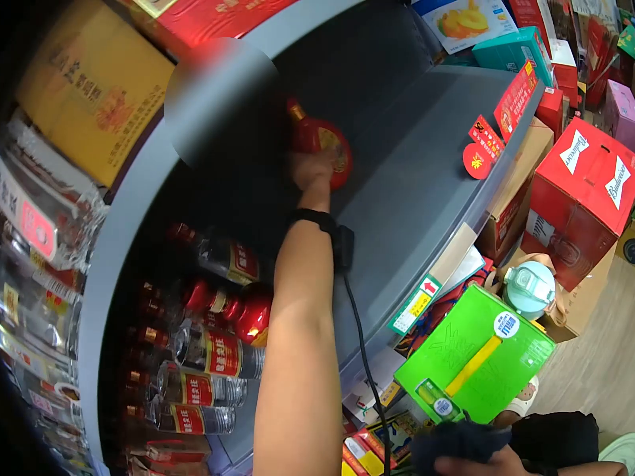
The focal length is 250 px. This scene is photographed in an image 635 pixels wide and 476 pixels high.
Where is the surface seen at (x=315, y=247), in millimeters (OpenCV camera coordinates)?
(-3, 12, 301)

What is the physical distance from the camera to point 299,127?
41.4 centimetres

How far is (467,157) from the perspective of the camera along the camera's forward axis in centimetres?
32.5

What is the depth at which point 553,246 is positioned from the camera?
0.303 metres

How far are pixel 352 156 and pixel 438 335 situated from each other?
1.326 feet

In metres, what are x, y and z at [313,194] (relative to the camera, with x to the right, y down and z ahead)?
(-0.006, -0.063, 0.355)

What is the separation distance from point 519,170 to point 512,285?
25.8 cm

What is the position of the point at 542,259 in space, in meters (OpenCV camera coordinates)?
(0.373, 0.036, 0.281)

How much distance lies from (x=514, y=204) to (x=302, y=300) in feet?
1.507

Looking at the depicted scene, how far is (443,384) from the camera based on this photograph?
0.280 meters

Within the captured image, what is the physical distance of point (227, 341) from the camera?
0.361 m

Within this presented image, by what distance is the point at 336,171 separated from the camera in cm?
49.2

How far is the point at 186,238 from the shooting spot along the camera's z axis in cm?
36.4

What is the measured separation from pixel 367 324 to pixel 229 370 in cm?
24.7

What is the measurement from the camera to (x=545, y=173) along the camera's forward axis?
9.27 inches

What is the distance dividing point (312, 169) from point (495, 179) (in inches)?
12.25

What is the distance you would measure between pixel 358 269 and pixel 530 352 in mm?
301

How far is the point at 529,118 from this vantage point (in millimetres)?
321
